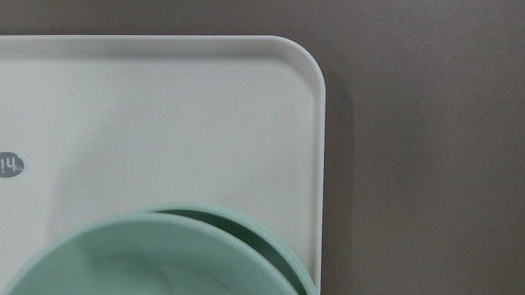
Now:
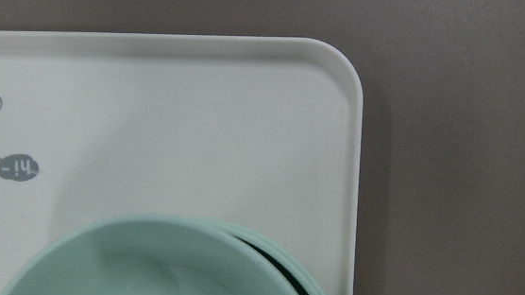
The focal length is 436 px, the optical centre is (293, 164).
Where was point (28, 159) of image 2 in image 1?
[14, 156]
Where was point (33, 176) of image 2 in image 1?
[19, 172]
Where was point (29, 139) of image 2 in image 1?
[14, 137]
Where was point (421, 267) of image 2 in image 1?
[383, 243]
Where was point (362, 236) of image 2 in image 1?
[329, 217]
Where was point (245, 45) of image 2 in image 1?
[216, 44]
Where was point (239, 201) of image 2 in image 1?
[215, 189]
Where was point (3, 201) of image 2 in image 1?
out of view
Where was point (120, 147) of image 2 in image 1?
[101, 143]
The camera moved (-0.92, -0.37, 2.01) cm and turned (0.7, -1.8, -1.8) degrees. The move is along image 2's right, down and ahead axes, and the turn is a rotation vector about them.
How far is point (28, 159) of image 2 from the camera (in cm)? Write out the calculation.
Match in image 1: (14, 156)
Lens distortion: small
Without the rotation = (14, 156) rotated by (-0.7, 1.8, 1.8) degrees = (33, 153)
Shift in y = 153 - 159 = -6 px, too small to triangulate
Depth by eye ~ 26.2 cm
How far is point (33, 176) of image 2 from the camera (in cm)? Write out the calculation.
Match in image 1: (19, 172)
Lens distortion: small
Without the rotation = (19, 172) rotated by (-0.7, 1.8, 1.8) degrees = (37, 169)
Shift in y = 169 - 176 = -7 px, too small to triangulate
Depth by eye ~ 26.1 cm
